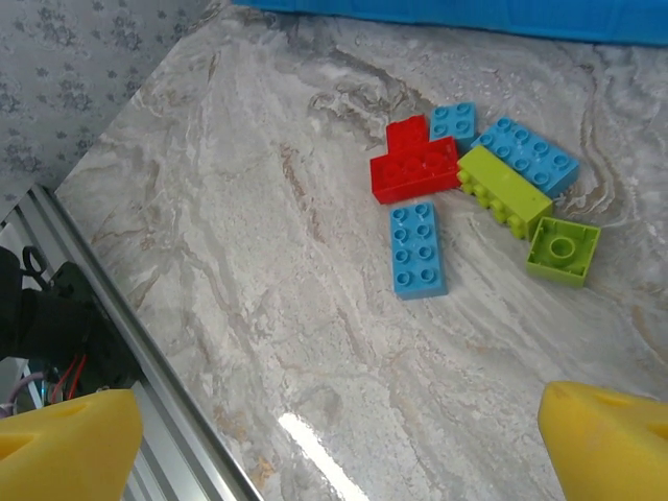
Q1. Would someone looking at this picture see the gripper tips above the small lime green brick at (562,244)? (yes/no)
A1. no

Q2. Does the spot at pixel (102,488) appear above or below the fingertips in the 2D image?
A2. below

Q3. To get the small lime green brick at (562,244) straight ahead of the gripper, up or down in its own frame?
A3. down

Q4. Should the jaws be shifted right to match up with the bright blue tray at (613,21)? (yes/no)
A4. yes

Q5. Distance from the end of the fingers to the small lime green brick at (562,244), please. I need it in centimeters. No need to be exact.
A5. 20 cm

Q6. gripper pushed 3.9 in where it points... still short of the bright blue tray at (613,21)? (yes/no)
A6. yes

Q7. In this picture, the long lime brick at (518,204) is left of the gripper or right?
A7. right

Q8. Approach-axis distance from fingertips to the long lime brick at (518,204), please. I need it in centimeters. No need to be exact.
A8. 16 cm

